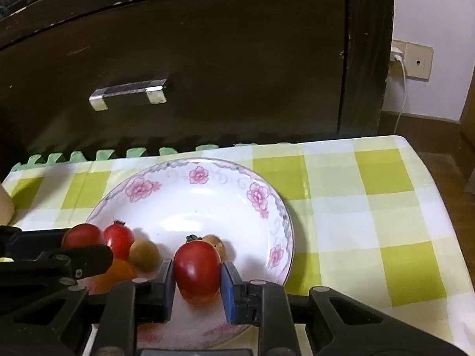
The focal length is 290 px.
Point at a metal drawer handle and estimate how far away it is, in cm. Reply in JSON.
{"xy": [114, 96], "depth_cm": 29.9}
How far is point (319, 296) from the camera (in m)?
0.09
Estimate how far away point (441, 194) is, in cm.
56.4
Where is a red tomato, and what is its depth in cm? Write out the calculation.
Location: (197, 259)
Edges: (197, 240), (197, 303)
Span in the image = 303 − 240 = 63 px
Physical span ≈ 3.2 cm
Distance from the camera = focal length × physical span / span in the image = 290 × 3.2 / 63 = 14.7 cm
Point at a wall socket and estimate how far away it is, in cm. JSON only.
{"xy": [417, 57], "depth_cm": 49.3}
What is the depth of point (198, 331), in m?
0.20
